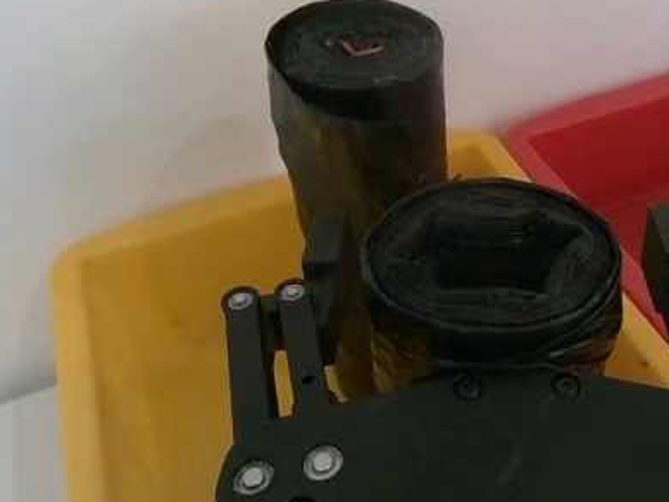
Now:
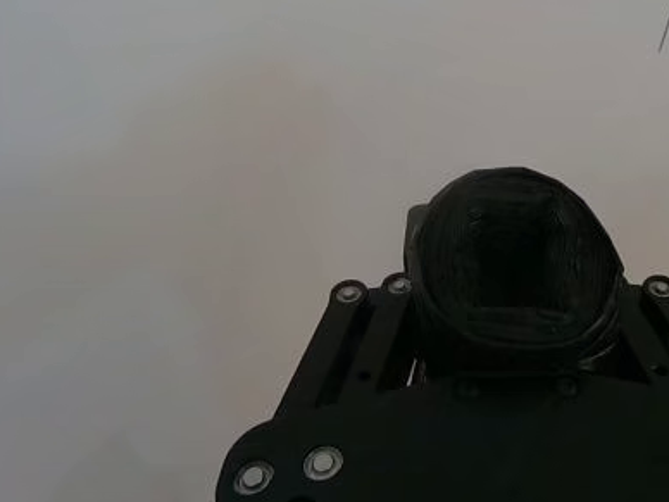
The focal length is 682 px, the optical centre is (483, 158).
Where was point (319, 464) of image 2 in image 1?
on the gripper
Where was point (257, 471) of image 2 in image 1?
on the gripper
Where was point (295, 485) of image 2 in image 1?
on the gripper
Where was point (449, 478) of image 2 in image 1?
on the gripper
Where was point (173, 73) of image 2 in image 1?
out of view
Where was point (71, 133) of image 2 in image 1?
out of view
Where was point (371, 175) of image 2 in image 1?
out of view
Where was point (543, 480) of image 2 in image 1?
on the gripper
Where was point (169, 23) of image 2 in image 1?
out of view
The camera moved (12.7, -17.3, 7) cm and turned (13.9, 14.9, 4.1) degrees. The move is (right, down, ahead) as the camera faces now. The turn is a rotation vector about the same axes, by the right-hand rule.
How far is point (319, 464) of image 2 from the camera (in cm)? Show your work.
Same point in image 1: it moves with the camera, so can't triangulate
Estimated depth ≈ 11.4 cm
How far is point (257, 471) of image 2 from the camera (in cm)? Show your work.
Same point in image 1: it moves with the camera, so can't triangulate
Estimated depth ≈ 11.3 cm
